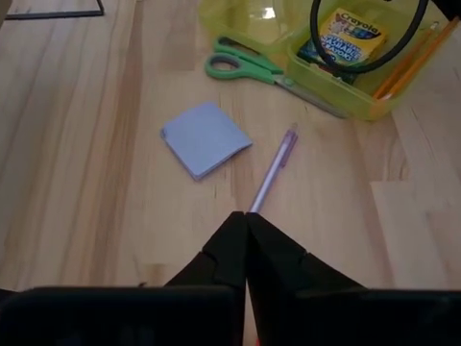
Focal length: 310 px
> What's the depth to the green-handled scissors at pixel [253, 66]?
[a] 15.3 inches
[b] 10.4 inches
a
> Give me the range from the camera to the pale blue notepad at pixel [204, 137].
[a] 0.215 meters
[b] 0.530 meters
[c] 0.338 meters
c
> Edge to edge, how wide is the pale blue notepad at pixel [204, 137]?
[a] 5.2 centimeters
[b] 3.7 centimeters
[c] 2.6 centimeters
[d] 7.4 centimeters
d
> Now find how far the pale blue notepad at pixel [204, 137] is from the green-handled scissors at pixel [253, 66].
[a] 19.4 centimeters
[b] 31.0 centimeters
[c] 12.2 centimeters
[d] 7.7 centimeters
c
